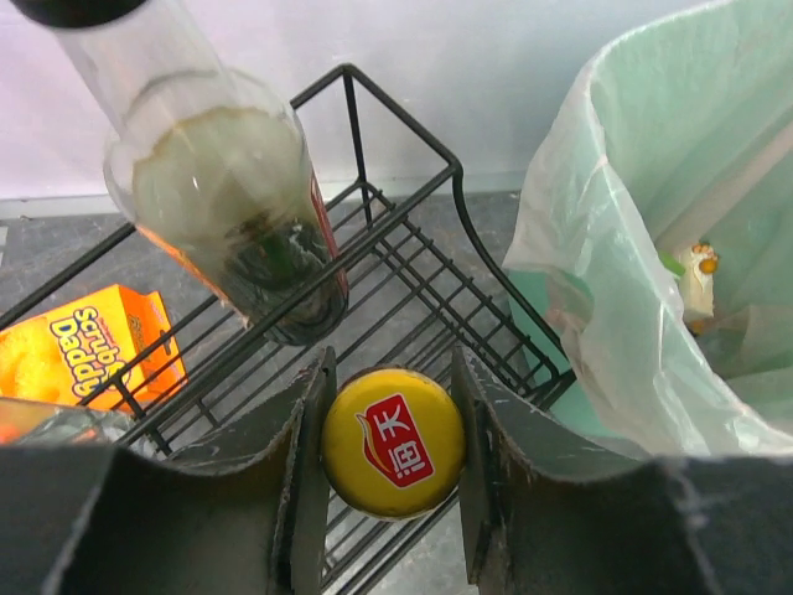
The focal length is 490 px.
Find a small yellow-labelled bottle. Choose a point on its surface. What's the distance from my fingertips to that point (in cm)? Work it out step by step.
Where the fingertips would meet: at (396, 362), depth ≈ 14.9 cm
Small yellow-labelled bottle: at (392, 433), depth ≈ 10.7 cm
Ahead = object depth - fingertip depth = 10.7 - 14.9 = -4.2 cm
Right of the fingertips ≈ 0.0 cm
Down from the fingertips ≈ 1.0 cm
Distance = √(ahead² + right² + down²) = √((-4.2)² + 0.0² + 1.0²) = 4.3 cm
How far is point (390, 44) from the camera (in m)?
0.354
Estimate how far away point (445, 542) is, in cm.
40.1
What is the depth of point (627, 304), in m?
0.197
